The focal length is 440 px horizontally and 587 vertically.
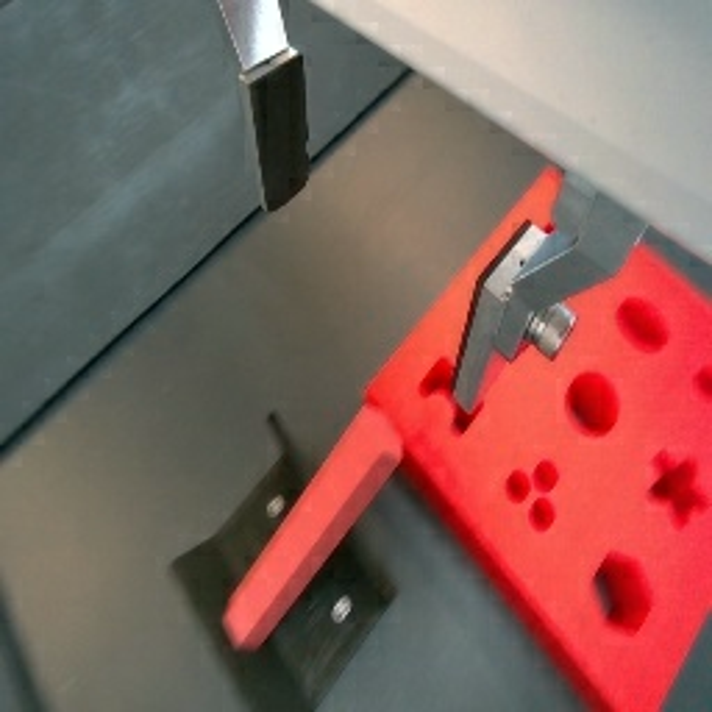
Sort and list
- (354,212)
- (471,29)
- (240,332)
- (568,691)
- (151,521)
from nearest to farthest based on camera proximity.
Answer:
(471,29), (568,691), (151,521), (240,332), (354,212)

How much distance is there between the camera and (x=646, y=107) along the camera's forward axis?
61mm

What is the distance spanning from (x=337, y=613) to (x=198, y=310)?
236mm

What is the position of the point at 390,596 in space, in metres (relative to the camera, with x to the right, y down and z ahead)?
(0.031, 0.130, 0.312)

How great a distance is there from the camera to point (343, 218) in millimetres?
433

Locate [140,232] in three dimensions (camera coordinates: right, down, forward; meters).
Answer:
(-0.187, -0.084, 0.390)

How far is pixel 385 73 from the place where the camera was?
478mm

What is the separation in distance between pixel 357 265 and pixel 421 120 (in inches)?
6.16

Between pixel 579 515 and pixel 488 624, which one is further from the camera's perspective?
pixel 488 624

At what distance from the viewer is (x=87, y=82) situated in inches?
14.19

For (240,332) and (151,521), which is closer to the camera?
(151,521)

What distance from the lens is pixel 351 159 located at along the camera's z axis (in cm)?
45.7

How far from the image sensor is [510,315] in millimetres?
114

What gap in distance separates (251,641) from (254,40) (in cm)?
26.8

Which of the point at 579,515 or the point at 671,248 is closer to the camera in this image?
the point at 579,515

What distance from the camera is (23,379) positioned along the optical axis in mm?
366

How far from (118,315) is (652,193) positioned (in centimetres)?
41.3

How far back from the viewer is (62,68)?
1.156ft

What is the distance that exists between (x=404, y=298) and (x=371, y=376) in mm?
66

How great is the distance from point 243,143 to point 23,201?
0.187 metres

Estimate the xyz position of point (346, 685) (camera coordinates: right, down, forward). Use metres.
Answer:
(-0.001, 0.175, 0.305)

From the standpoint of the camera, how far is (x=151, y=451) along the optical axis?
1.195 ft

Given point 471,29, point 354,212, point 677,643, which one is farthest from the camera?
point 354,212
